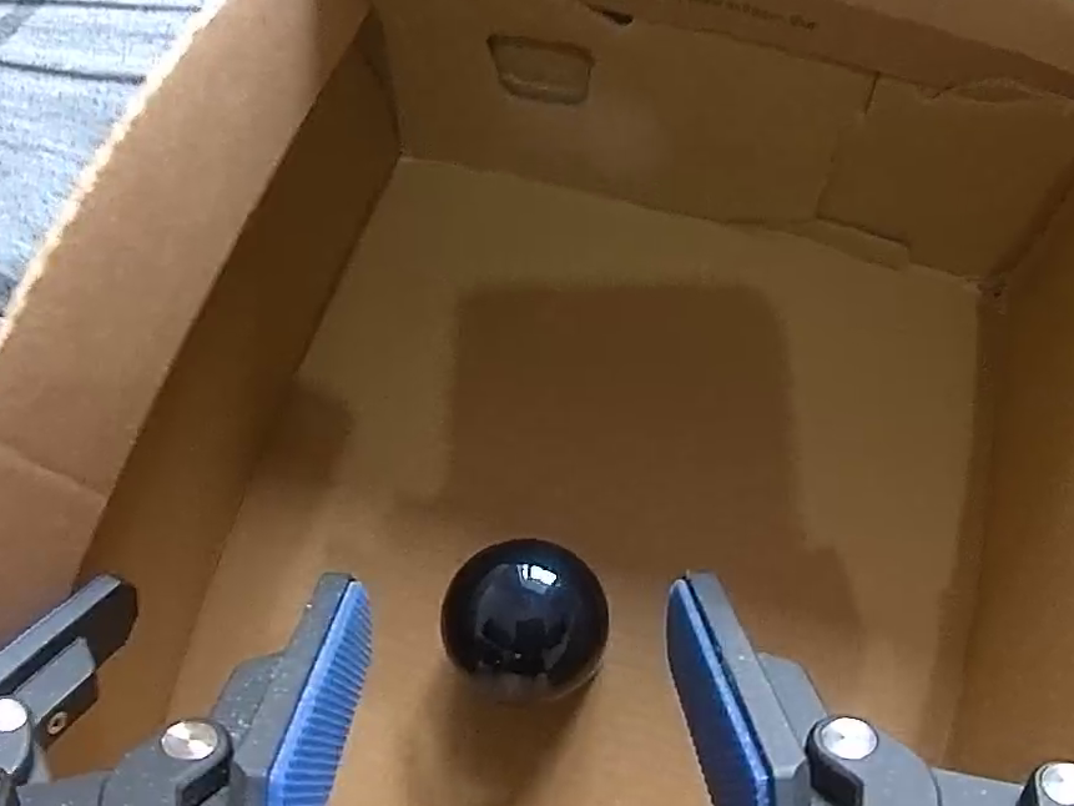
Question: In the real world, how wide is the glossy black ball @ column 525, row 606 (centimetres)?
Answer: 3.6 cm

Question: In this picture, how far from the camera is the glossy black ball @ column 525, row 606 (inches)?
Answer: 6.1 in

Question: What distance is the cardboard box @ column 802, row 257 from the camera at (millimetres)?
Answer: 230 mm

